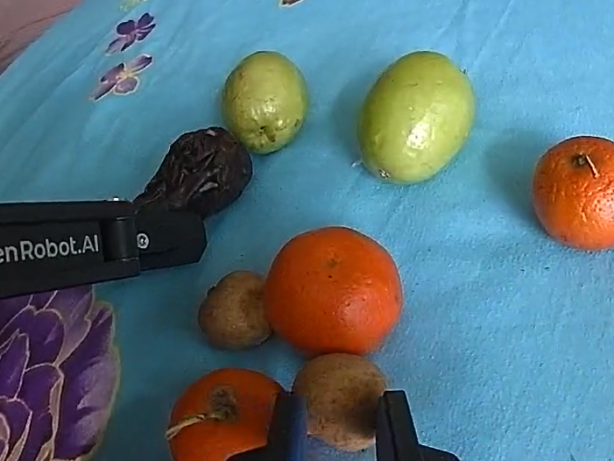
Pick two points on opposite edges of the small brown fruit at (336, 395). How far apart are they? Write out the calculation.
Actual size ≈ 2.4 cm
Endpoints: (325, 445), (347, 353)
Apparent size = √((347 - 325)² + (445 - 353)²) = 95 px
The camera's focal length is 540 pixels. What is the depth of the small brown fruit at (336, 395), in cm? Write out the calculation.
Depth = focal length · actual size / apparent size = 540 · 2.4 / 95 = 13.6 cm
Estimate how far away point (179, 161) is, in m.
0.196
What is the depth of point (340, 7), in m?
0.269
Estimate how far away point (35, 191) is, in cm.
25.8
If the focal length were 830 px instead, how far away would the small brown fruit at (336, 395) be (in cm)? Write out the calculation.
Depth = focal length · actual size / apparent size = 830 · 2.4 / 95 = 21.0 cm
